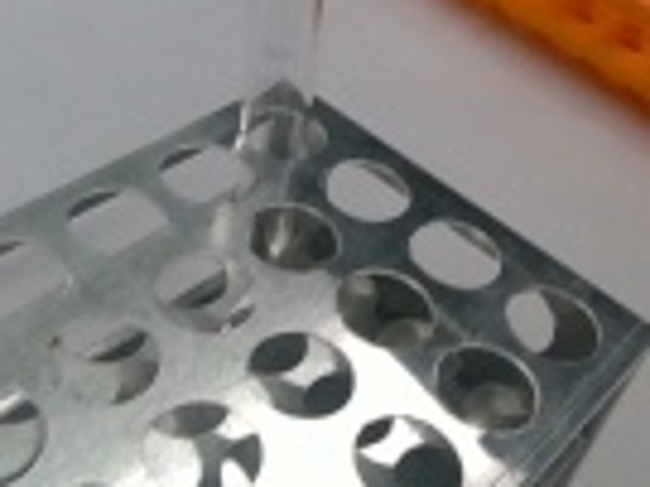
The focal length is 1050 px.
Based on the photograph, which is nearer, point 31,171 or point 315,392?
point 315,392

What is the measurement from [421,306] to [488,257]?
0.104ft

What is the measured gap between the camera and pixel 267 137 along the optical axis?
225 millimetres

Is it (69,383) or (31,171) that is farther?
(31,171)

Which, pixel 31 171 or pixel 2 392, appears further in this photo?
pixel 31 171

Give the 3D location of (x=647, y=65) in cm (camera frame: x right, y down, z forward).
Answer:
(12.0, -6.6, 38.2)

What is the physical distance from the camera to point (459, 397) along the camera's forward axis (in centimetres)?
19.0

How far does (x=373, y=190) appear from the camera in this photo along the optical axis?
0.23 m

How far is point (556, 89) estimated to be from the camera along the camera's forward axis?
0.40 meters

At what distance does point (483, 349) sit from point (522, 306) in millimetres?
23

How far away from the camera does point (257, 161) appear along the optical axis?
220 mm

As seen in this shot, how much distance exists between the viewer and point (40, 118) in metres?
0.33

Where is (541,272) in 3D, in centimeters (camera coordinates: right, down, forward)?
(4.4, 0.6, 21.3)

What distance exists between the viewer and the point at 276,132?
22.6 cm

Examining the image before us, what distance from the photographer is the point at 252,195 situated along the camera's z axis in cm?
21.3

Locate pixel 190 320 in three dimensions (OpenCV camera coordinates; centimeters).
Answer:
(-2.4, 1.3, 18.7)

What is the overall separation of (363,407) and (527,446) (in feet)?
0.10

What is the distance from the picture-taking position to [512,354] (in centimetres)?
19.5

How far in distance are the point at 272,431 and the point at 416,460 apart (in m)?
0.02

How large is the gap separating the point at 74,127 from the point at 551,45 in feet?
0.65
